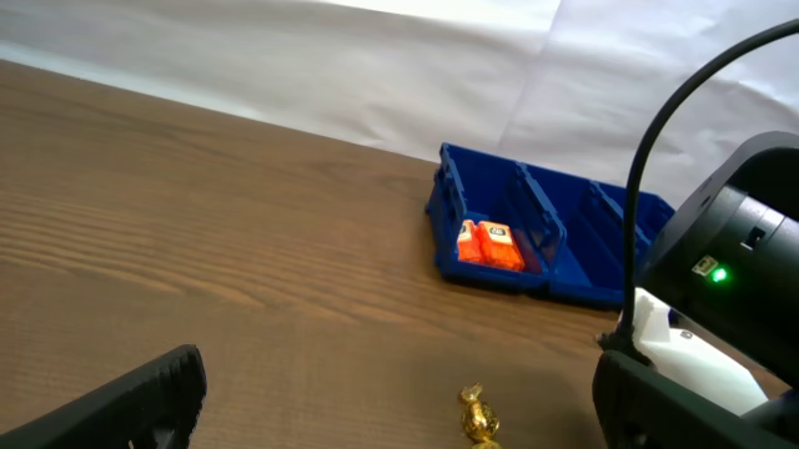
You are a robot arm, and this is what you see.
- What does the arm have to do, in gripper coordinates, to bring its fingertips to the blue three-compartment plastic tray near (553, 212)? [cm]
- Move 13.8cm to the right, 8.9cm down and 29.3cm forward.
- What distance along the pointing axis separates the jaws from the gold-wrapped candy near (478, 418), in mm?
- That'd be 114mm.
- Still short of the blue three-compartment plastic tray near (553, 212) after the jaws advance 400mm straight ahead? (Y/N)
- N
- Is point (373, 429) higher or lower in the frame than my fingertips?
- In the frame, point (373, 429) appears lower than the fingertips.
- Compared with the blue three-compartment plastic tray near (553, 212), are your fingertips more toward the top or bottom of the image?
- The fingertips are closer to the bottom edge than the blue three-compartment plastic tray near (553, 212).
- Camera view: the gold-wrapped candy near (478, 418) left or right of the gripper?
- The gold-wrapped candy near (478, 418)? right.
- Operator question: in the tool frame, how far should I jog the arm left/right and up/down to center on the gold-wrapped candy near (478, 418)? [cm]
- To center the gold-wrapped candy near (478, 418) on the tool axis, the gripper moves 5.1cm to the right and 15.9cm down.
